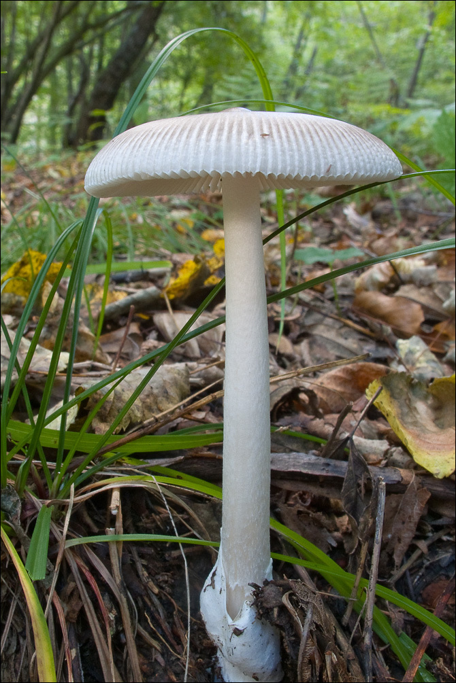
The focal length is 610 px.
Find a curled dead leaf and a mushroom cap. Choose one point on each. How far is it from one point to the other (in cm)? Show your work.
Curled dead leaf: at (391, 311), depth: about 33.8 cm
Mushroom cap: at (239, 153), depth: about 14.9 cm
Difference across the image: about 9.2 cm
Depth difference = 33.8 - 14.9 = 18.9 cm
Distance = sqrt(difference across the image^2 + depth difference^2) = sqrt(9.2^2 + 18.9^2) = 21.0 cm
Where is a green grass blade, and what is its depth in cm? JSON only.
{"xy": [39, 545], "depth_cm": 16.8}
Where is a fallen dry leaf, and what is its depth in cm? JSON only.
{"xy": [148, 400], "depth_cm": 23.5}
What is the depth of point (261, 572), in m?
0.19
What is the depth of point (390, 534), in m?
0.21
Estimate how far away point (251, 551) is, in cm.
18.5
